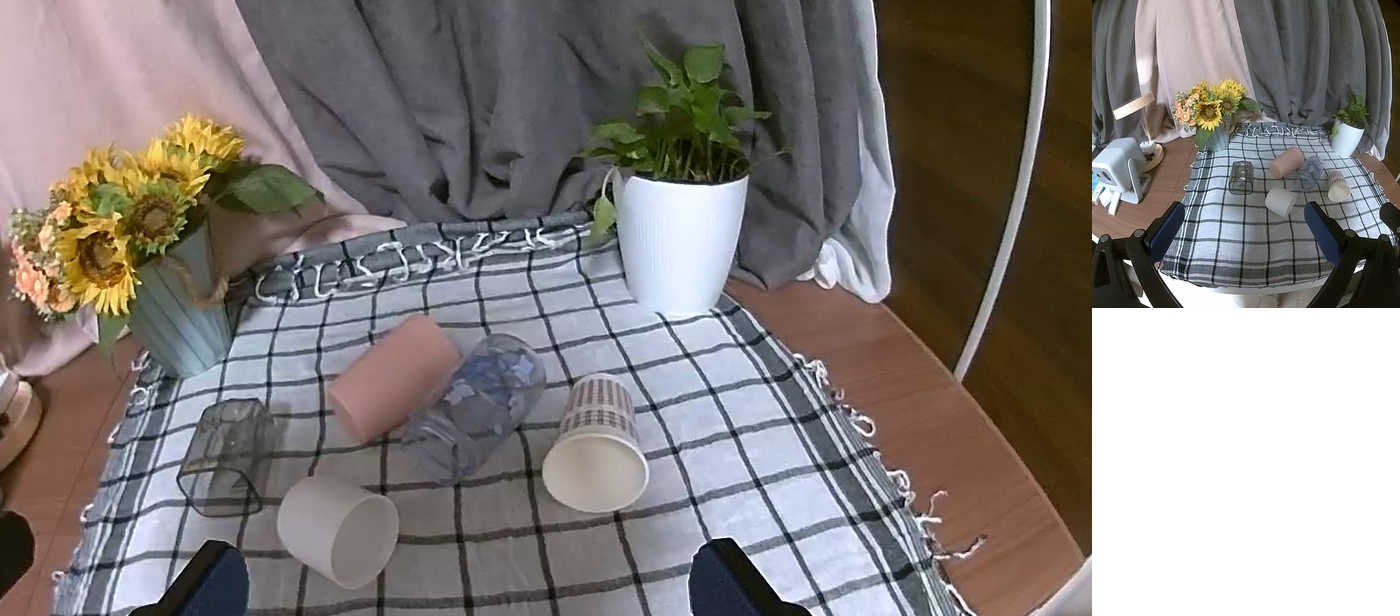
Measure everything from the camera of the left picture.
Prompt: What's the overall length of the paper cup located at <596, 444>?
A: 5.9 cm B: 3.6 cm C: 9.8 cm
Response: C

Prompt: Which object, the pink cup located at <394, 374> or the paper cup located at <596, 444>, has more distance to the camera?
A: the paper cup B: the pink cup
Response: B

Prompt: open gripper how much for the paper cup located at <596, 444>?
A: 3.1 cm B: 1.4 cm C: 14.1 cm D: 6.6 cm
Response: D

